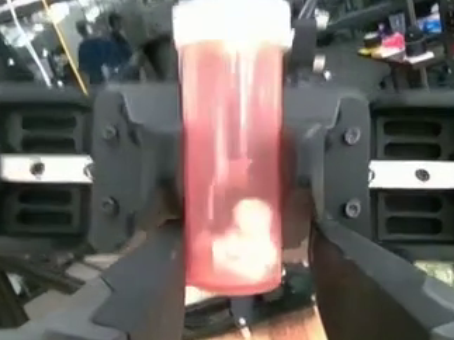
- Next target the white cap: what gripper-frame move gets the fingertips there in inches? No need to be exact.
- 0 inches to the left, 2 inches up and 0 inches forward from the fingertips.
